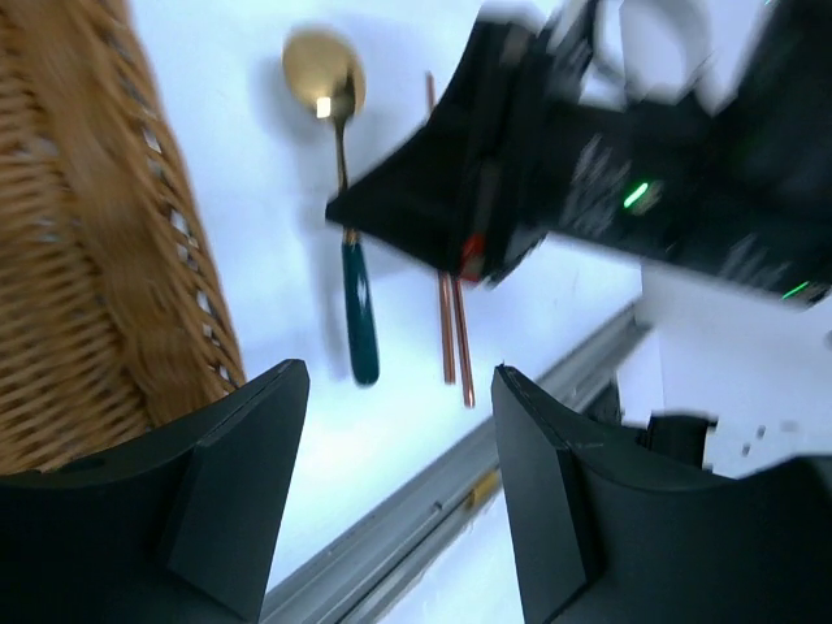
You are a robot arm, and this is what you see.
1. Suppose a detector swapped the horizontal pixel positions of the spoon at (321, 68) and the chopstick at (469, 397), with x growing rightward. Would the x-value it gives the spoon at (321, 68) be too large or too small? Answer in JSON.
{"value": "too large"}
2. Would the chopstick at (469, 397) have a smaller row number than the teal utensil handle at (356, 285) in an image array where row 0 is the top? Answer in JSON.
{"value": "no"}
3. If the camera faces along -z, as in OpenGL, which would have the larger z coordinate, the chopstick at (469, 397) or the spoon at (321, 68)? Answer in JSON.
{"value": "the spoon"}
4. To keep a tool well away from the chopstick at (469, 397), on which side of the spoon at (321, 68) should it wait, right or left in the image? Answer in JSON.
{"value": "left"}
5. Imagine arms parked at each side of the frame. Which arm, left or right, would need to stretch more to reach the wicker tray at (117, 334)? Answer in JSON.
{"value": "right"}
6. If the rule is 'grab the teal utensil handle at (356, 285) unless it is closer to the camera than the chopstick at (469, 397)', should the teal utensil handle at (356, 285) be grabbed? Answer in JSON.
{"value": "no"}
